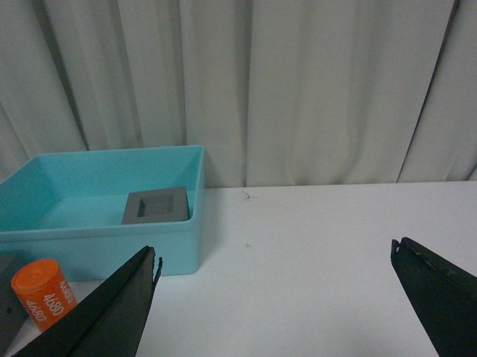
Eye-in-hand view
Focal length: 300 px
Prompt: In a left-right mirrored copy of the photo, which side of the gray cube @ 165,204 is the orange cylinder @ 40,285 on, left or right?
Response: right

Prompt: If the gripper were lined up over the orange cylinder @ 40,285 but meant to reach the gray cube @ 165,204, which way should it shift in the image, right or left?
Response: right

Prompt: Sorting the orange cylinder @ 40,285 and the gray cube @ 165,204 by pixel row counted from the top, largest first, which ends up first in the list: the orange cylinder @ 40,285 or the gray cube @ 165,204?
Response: the orange cylinder

